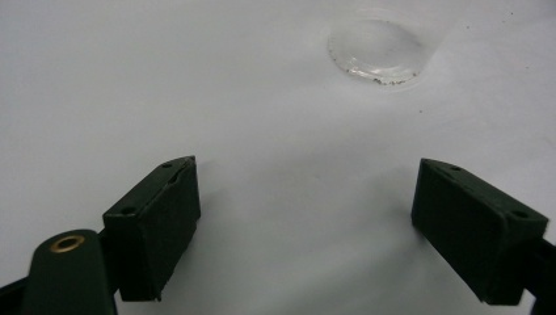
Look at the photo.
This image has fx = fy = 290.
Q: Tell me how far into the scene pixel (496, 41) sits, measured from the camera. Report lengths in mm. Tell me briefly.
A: Depth: 147 millimeters.
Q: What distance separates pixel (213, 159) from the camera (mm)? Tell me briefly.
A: 115 millimeters or so.
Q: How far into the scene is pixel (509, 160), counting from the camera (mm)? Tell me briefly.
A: 114 millimeters, roughly.
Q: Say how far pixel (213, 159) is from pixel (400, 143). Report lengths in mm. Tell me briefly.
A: ~78 millimeters
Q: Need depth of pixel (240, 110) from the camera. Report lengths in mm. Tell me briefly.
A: Maybe 126 millimeters.
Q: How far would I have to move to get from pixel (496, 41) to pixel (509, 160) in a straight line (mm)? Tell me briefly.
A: About 73 millimeters apart.
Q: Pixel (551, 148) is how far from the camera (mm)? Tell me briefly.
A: Looks like 117 millimeters.
